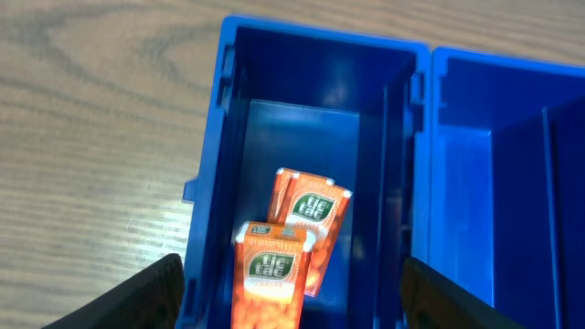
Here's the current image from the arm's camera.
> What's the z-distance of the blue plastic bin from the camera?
around 21.9 centimeters
